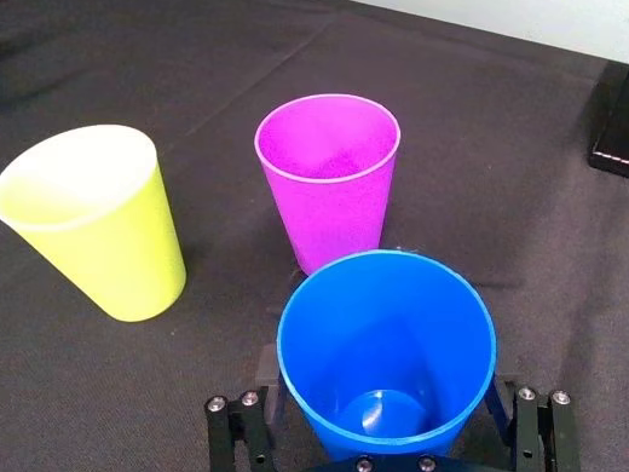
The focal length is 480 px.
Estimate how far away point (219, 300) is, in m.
0.247
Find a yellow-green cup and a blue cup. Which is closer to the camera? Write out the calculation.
Yellow-green cup: pixel (80, 195), depth ≈ 22.5 cm
Blue cup: pixel (387, 338), depth ≈ 17.8 cm
Compare the depths: 17.8 < 22.5
Closer: blue cup
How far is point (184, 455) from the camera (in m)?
0.194
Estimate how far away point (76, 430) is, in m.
0.202
